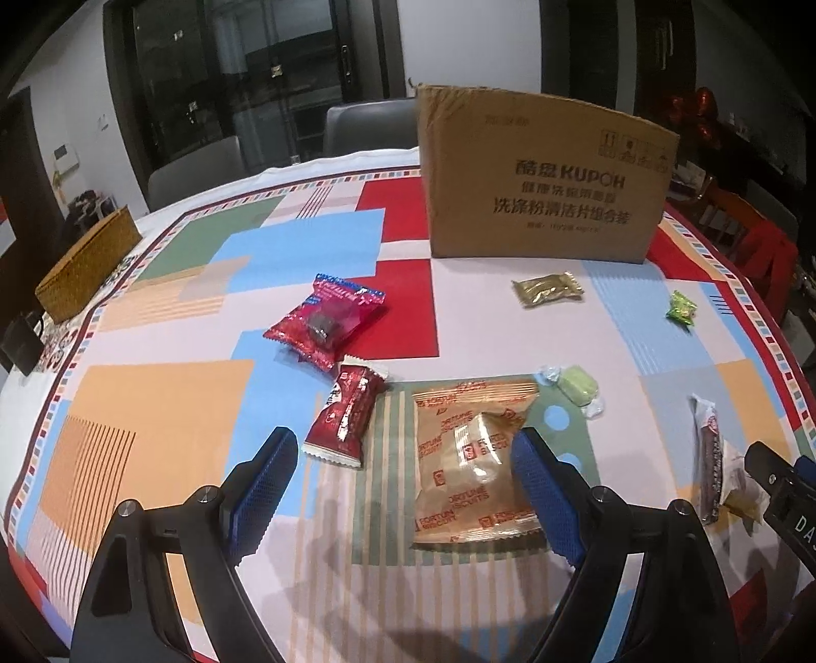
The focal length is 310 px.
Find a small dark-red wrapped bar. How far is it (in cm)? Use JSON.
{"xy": [347, 413], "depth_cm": 16.4}
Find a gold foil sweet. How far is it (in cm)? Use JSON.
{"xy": [549, 289], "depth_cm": 22.9}
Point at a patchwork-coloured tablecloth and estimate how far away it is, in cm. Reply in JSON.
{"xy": [153, 408], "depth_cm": 19.1}
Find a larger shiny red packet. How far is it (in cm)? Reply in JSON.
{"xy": [327, 319], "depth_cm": 20.5}
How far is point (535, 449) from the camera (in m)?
0.096
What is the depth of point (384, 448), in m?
0.166
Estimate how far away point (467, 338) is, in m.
0.213
